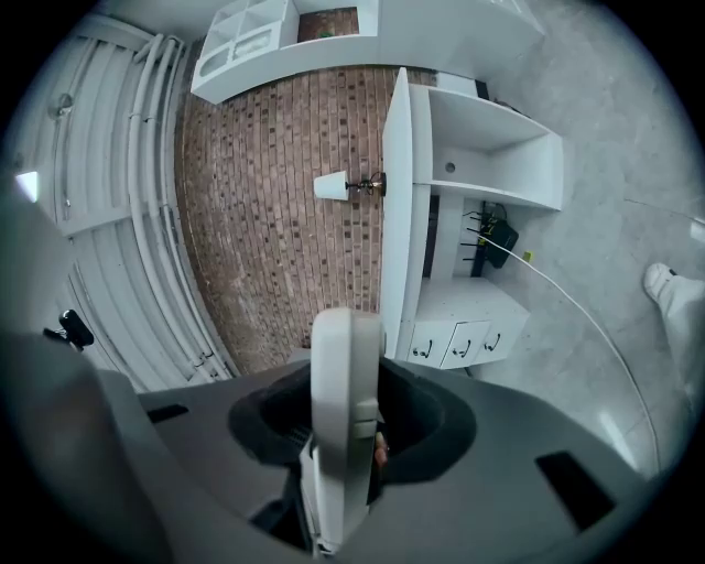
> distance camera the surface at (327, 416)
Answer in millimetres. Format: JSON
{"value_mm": 64}
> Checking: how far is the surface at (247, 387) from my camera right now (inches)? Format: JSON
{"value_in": 2.2}
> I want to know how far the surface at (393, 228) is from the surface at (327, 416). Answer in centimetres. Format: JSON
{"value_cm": 66.4}
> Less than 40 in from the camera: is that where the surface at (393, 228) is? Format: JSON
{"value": true}
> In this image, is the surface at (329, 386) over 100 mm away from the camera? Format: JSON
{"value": false}
